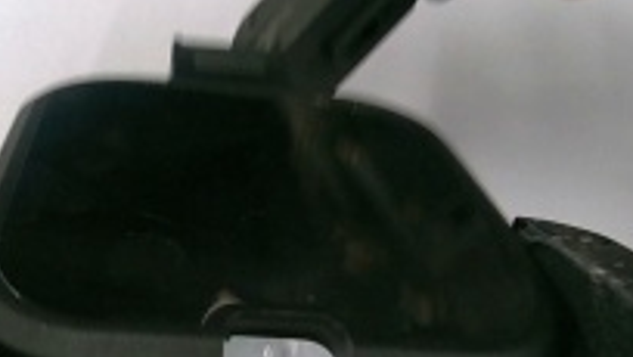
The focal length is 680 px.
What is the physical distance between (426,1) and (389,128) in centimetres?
20.0

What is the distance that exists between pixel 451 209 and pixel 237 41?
8.5cm

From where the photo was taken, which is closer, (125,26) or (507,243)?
(507,243)

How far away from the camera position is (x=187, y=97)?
0.353 ft

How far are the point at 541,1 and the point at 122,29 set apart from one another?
178mm

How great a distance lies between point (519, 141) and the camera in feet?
0.89

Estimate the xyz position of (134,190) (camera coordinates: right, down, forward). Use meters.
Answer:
(-0.024, 0.002, 0.088)

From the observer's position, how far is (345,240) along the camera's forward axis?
0.291 ft

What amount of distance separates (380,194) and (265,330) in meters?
0.03

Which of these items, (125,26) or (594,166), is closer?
(125,26)

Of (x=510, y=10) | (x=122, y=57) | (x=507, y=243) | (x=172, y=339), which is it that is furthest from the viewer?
(x=510, y=10)

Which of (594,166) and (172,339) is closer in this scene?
(172,339)

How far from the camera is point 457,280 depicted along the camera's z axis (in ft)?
0.29

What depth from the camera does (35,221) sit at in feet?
0.26

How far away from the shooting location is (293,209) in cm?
9.1

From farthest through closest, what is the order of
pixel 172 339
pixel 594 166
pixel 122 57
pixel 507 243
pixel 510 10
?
pixel 510 10 → pixel 594 166 → pixel 122 57 → pixel 507 243 → pixel 172 339

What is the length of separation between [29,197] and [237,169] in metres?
0.03

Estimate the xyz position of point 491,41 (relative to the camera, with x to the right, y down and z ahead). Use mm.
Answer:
(68, -54, 294)

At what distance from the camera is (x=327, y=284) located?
3.22 inches

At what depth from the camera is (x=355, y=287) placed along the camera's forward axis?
0.271 feet

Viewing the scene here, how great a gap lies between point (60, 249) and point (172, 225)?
0.048 feet

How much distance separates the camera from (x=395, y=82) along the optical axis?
269 mm

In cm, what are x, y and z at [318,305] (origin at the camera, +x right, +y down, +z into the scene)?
(0.0, 1.5, 7.9)
